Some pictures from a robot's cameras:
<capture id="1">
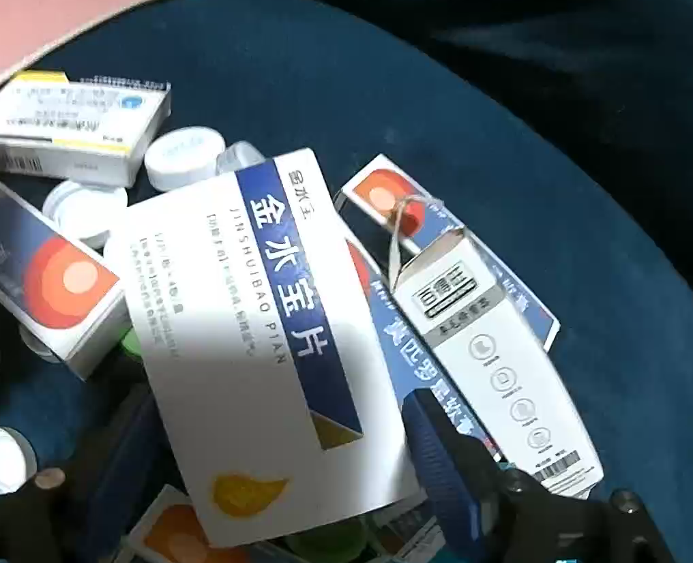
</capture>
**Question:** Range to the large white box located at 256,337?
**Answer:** 10.2 cm

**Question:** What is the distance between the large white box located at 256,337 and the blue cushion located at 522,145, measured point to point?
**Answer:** 27.7 cm

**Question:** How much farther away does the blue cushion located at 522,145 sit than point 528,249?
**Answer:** 5.1 cm

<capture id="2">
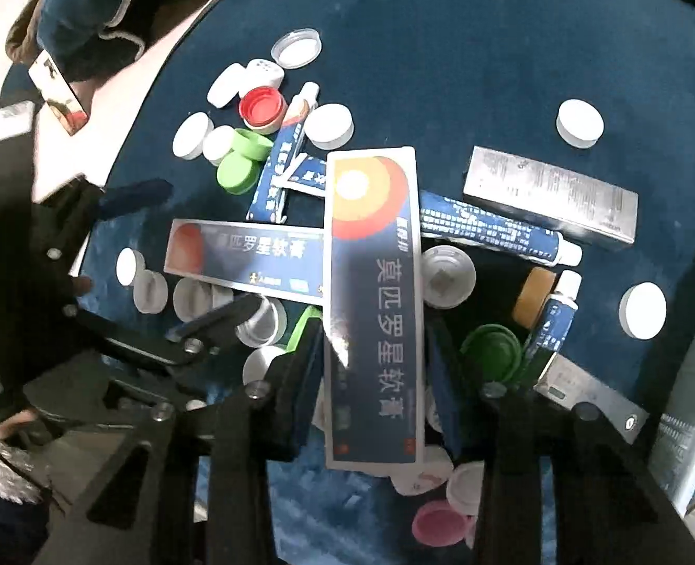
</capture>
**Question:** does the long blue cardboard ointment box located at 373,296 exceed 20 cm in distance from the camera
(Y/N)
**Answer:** N

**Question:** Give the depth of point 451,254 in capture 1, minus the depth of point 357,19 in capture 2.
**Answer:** -6.9 cm

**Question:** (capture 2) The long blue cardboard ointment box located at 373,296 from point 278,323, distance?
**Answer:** 8.6 cm

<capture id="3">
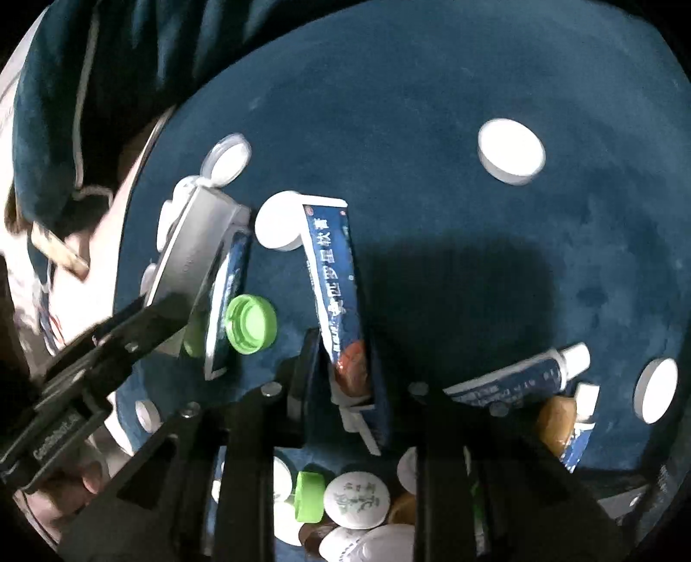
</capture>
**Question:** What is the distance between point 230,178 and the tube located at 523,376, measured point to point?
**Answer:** 21.4 cm

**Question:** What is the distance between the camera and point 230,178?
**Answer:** 17.7 cm

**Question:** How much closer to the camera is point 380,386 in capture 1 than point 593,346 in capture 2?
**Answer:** 3.5 cm

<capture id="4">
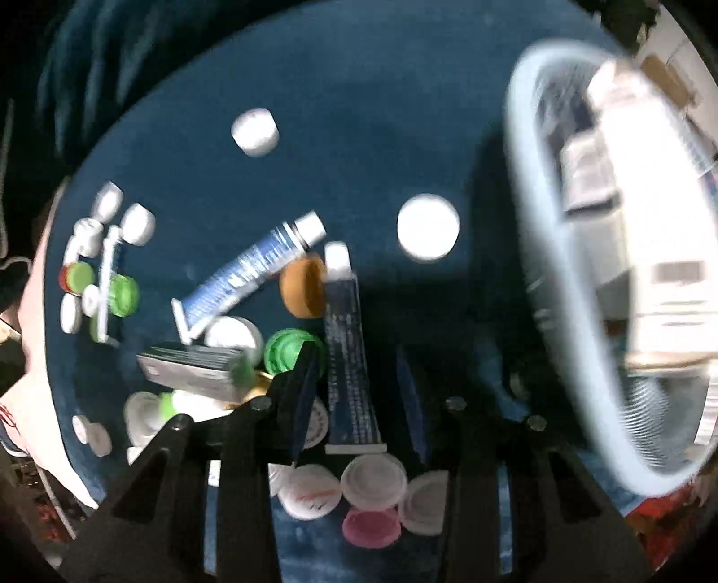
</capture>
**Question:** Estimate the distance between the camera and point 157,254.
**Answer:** 16.6 cm

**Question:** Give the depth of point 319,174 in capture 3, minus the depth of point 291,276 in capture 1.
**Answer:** 4.4 cm

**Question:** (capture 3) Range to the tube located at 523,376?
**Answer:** 8.1 cm

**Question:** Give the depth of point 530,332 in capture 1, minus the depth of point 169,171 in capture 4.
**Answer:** -3.1 cm

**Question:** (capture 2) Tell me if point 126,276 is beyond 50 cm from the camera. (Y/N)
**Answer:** N

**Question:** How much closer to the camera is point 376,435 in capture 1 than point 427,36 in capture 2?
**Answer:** 9.3 cm

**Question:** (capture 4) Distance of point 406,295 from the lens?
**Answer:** 13.7 cm

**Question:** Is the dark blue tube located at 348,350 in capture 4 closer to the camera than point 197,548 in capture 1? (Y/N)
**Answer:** N

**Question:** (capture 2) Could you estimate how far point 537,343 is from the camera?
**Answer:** 13.8 cm

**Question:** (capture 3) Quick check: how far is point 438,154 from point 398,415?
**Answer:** 12.2 cm

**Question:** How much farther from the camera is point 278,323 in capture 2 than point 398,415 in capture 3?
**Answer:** 11.5 cm

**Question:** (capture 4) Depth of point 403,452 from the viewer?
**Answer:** 12.1 cm

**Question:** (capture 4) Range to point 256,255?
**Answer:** 14.7 cm

